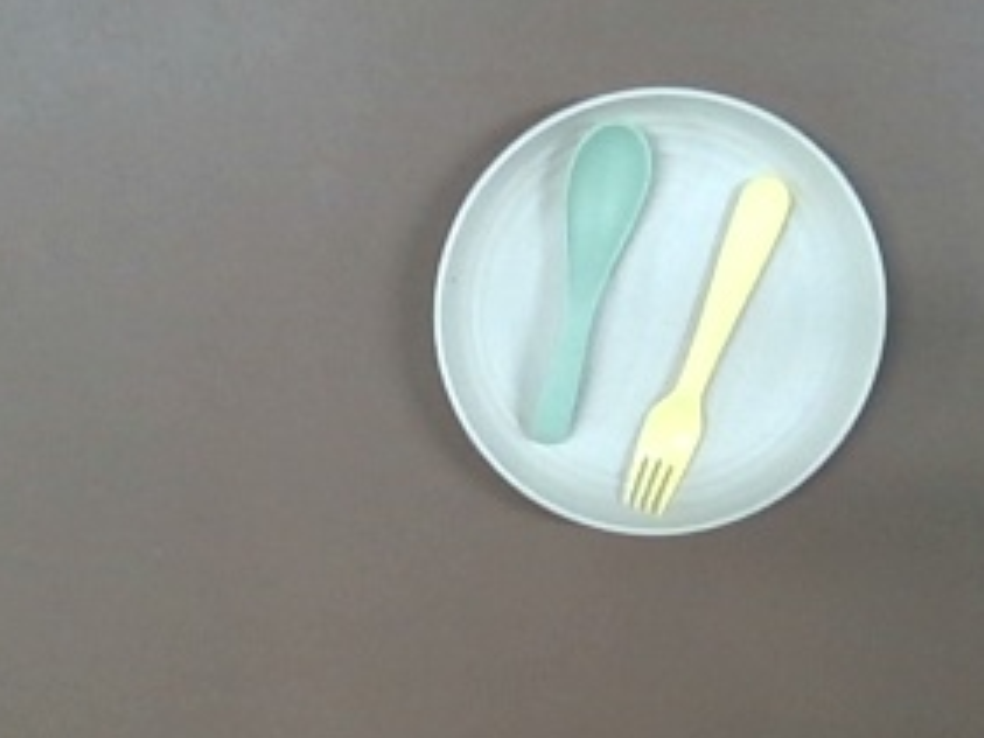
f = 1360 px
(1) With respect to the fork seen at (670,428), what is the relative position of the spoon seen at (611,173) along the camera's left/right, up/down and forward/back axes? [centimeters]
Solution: left 3.0 cm, then up 11.3 cm, then back 2.5 cm
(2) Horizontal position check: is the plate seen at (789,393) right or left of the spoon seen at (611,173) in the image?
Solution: right
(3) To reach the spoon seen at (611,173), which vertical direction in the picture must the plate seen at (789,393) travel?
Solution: up
